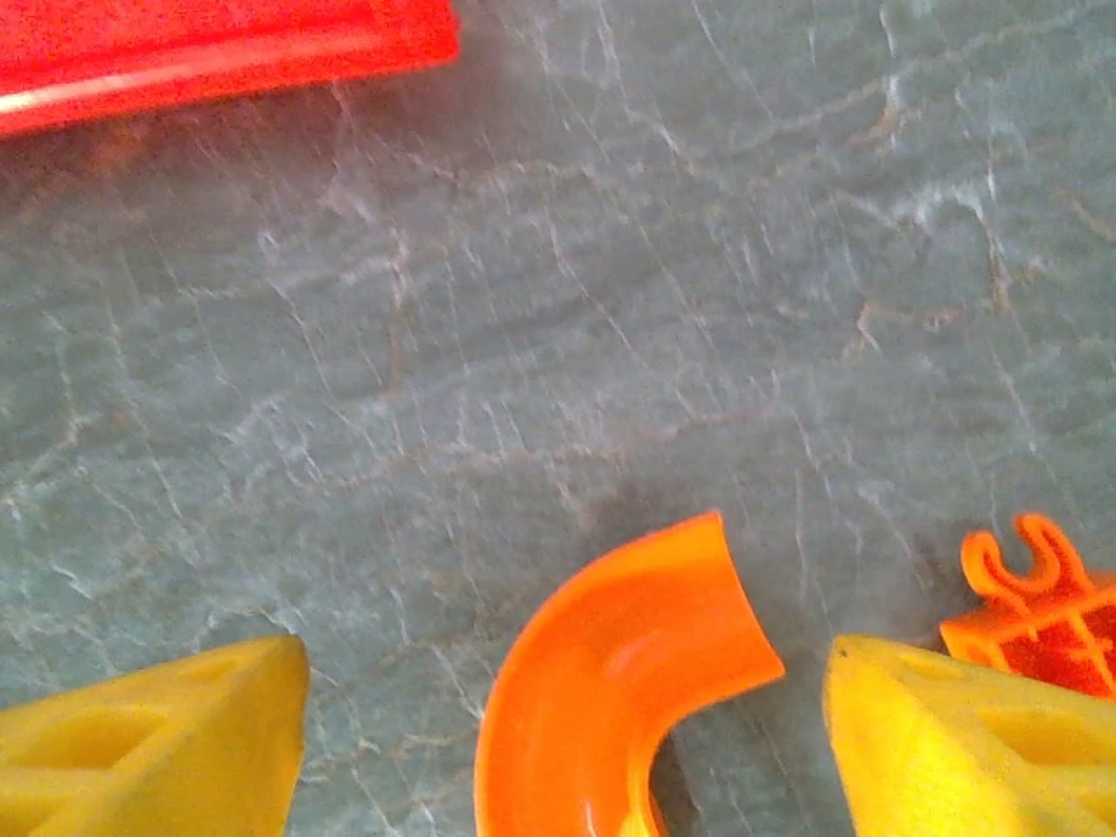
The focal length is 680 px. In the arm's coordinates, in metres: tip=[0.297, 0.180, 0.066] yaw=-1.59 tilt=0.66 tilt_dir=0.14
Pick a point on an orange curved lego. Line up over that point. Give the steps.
Orange curved lego: pixel (649, 637)
Going straight down, the gripper lands at: (591, 635)
Error right in the picture ≈ 0.011 m
Error up in the picture ≈ -0.001 m
Picture right, in the arm's axes = (cos(yaw), sin(yaw)) = (cos(-1.59), sin(-1.59)) = (-0.019, -1.000)
Picture up, in the arm's axes = (-sin(yaw), cos(yaw)) = (1.000, -0.019)
Move = error right × picture right + error up × picture up = 0.011 × (-0.019, -1.000) + (-0.001) × (1.000, -0.019) = (-0.001, -0.011) m
Target = tip + move = (0.297, 0.180) + (-0.001, -0.011) = (0.296, 0.169) m
Distance to move = √((-0.001)² + (-0.011)²) = 0.011 m
Lined up to begin with (within 0.02 m)? 0.011 < 0.02, so yes
